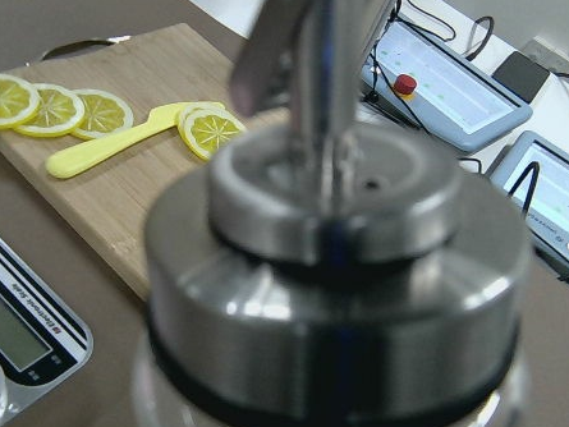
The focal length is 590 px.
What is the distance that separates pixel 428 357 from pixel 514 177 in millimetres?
603

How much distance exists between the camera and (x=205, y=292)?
22.5cm

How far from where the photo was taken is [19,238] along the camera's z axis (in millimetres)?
379

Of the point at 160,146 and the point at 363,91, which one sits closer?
the point at 160,146

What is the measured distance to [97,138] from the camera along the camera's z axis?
42.8cm

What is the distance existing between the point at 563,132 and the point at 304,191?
2.873ft

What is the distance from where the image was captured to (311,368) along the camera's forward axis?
213mm

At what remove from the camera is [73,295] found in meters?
0.365

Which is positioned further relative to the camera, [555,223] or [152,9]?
[555,223]

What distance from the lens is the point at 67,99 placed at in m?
0.444

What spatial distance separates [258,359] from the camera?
0.214 metres

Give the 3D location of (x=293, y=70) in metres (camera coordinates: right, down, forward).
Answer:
(0.003, -0.047, 0.197)

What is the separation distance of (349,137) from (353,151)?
0.017 metres

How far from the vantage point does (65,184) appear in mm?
401

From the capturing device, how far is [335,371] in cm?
21.6

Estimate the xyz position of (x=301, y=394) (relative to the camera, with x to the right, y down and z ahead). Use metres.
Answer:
(0.006, 0.067, 0.215)

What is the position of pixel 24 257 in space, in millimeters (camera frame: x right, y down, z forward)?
(-166, 28, 371)

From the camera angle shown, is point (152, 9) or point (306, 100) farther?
point (152, 9)

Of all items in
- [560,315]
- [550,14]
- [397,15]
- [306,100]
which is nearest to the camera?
[306,100]

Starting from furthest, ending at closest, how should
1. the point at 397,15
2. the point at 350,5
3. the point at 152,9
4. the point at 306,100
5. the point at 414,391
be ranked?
the point at 397,15, the point at 152,9, the point at 414,391, the point at 306,100, the point at 350,5

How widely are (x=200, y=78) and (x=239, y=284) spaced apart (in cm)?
34.8

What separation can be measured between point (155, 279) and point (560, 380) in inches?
14.23

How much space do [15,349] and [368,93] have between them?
613mm
